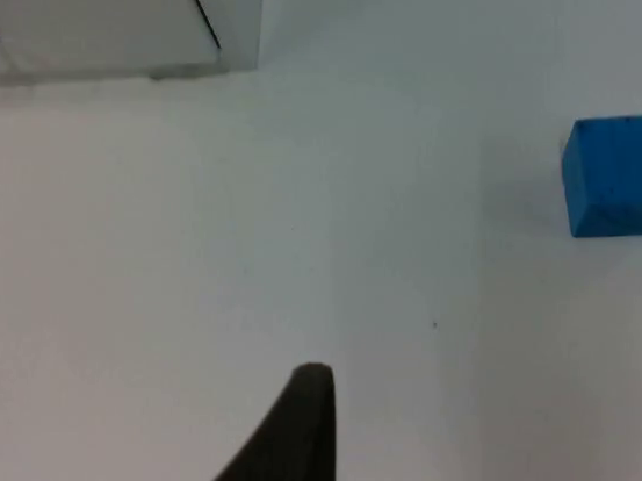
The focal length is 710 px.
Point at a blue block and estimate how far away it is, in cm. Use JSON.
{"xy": [625, 176], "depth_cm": 35.0}
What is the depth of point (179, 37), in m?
0.405
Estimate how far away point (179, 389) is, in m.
0.384
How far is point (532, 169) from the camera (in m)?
0.411
